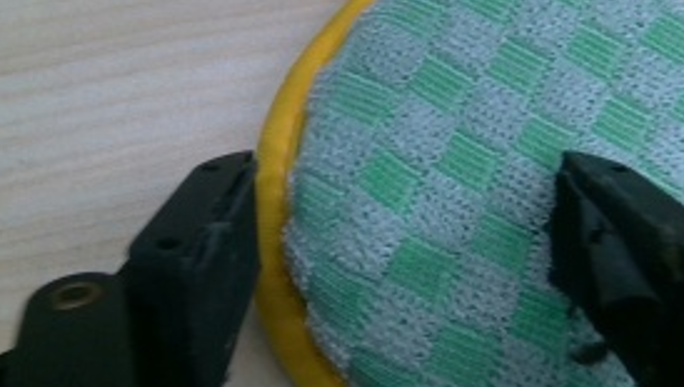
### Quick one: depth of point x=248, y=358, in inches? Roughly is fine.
5

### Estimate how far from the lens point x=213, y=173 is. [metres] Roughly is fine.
0.09

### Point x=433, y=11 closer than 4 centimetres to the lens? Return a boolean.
False

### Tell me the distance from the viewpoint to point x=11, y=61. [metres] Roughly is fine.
0.13

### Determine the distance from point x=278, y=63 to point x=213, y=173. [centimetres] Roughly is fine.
5

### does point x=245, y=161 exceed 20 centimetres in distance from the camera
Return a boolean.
False

